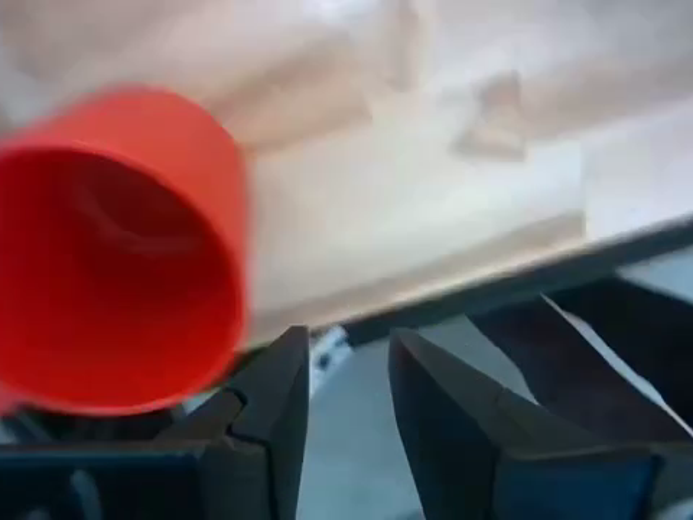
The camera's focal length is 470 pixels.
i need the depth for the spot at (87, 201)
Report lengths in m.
0.21 m
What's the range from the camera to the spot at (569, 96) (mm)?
237 mm
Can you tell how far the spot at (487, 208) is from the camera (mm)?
268 mm
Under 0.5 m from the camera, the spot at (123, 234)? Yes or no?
Yes
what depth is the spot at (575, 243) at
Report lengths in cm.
29 cm
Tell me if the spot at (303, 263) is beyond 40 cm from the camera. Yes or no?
No
